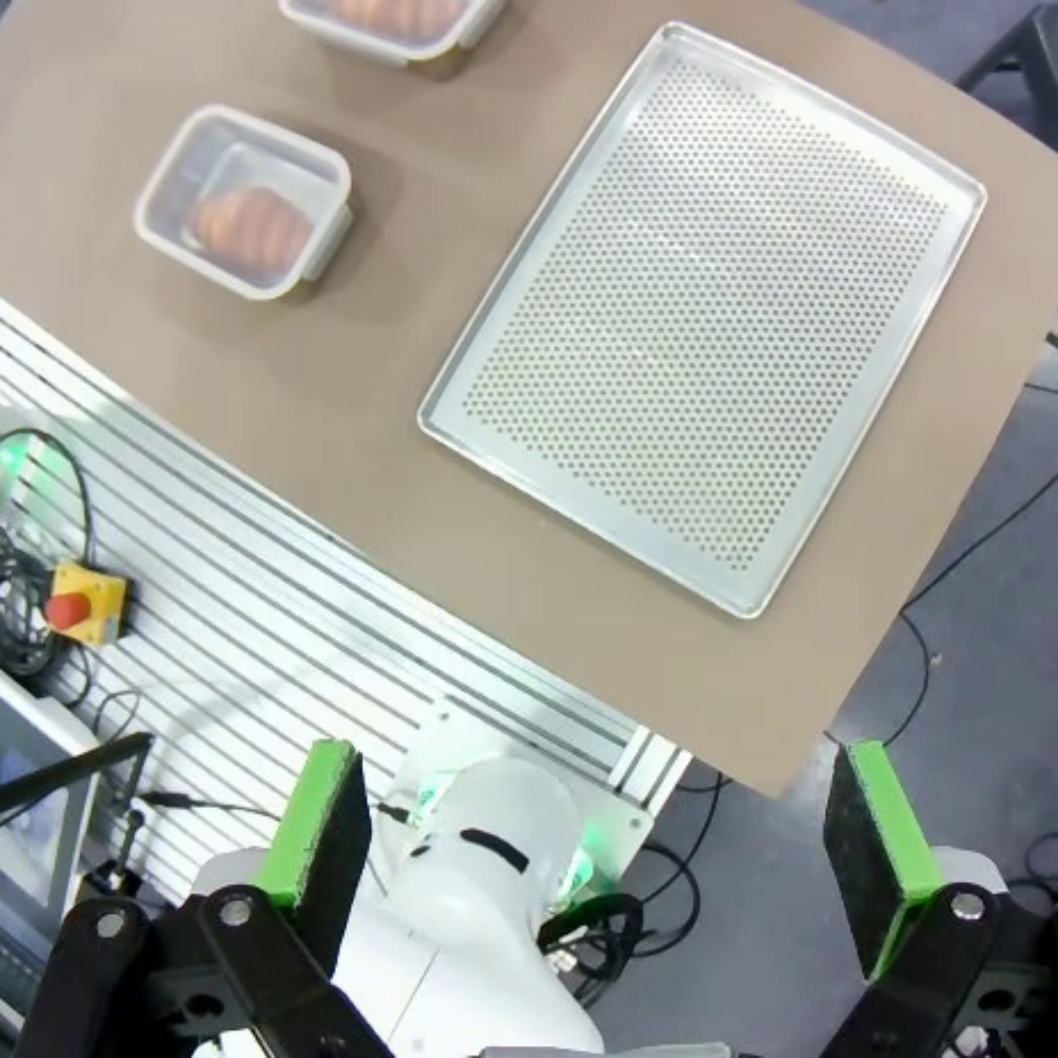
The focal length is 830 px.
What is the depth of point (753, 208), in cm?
61.9
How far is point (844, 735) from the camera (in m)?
1.48
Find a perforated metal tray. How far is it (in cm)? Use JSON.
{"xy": [682, 350], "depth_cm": 62.6}
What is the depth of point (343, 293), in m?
0.65
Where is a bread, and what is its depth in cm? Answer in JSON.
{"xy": [254, 231], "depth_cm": 61.3}
